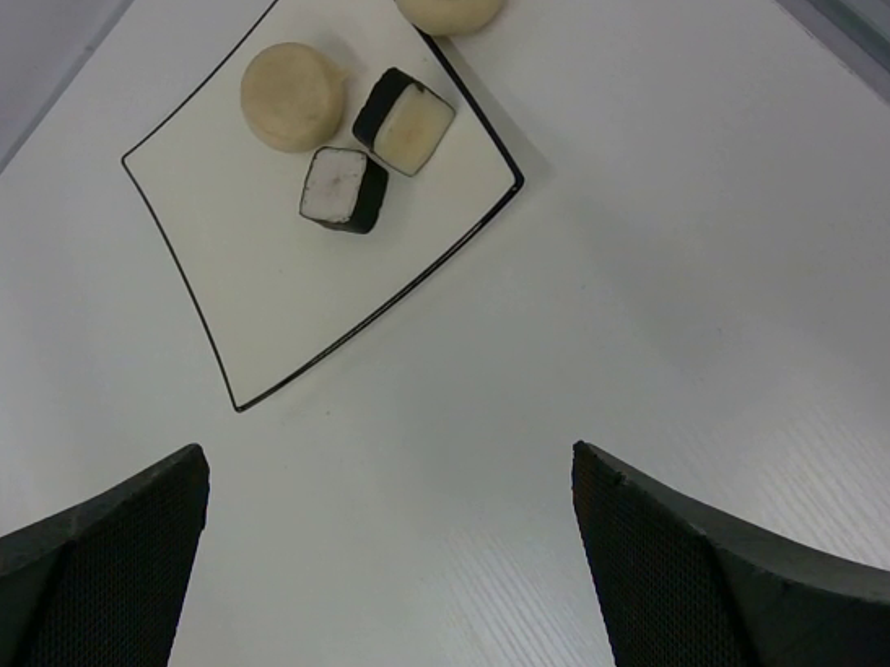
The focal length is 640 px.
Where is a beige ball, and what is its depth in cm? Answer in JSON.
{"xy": [293, 91], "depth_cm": 35.7}
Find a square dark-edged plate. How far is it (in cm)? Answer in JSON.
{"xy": [283, 287], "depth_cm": 39.6}
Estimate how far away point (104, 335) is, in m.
0.48
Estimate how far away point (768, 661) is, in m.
0.07
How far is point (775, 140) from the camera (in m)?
0.28
